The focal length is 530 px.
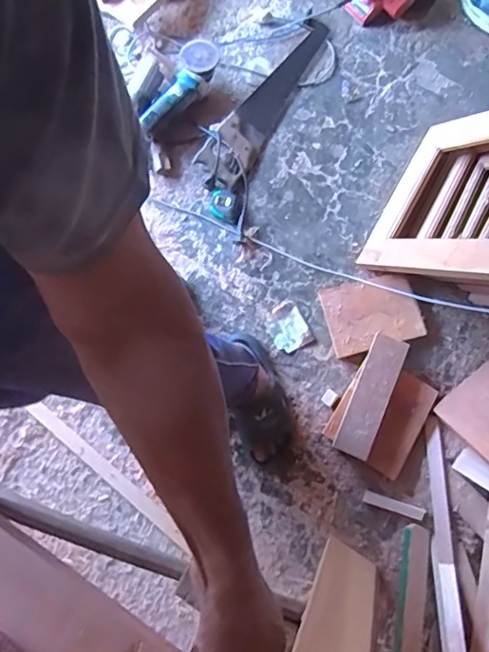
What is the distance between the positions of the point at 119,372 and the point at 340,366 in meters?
0.859

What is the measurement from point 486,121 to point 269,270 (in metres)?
0.572

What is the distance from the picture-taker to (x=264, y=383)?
116.0 cm

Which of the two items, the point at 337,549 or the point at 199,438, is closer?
the point at 199,438

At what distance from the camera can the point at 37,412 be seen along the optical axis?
1231mm

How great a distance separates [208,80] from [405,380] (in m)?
0.862

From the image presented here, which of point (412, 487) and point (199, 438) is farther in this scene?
point (412, 487)

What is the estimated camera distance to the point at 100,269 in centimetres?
30.3

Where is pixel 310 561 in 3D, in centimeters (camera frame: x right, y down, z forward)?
(14.0, 46.6, 114.5)

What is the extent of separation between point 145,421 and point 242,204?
0.948m

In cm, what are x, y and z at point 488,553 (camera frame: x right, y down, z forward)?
(47.6, 43.4, 106.4)

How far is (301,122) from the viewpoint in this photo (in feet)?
4.202

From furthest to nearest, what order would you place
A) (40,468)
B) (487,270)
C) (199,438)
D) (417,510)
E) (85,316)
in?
(40,468) > (417,510) > (487,270) > (199,438) > (85,316)

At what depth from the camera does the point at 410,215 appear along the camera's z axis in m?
1.169

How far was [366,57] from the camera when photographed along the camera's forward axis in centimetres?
128.7

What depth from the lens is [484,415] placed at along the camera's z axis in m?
1.070

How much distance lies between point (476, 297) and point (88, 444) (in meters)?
0.900

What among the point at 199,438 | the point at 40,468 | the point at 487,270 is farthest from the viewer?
the point at 40,468

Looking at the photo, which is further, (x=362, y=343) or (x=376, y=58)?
(x=376, y=58)

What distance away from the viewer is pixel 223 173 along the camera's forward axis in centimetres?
126.5

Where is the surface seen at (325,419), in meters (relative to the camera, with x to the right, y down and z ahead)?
(0.176, 0.194, 1.166)

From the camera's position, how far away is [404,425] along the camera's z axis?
1127 millimetres

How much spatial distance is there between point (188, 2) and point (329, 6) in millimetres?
397
